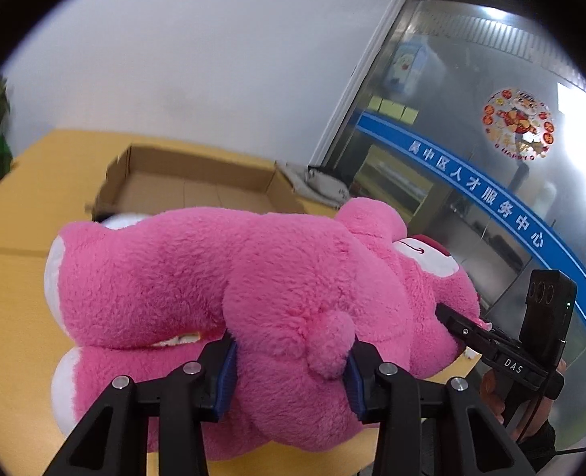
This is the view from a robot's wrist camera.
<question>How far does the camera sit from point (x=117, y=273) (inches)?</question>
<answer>4.0</answer>
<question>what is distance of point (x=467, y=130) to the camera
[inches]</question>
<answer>26.7</answer>
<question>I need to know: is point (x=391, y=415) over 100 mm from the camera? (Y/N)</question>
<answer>N.</answer>
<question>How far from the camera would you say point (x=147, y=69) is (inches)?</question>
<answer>28.2</answer>
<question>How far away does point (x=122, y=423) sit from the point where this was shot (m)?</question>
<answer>0.041</answer>
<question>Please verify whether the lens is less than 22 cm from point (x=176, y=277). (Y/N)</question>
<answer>Y.</answer>
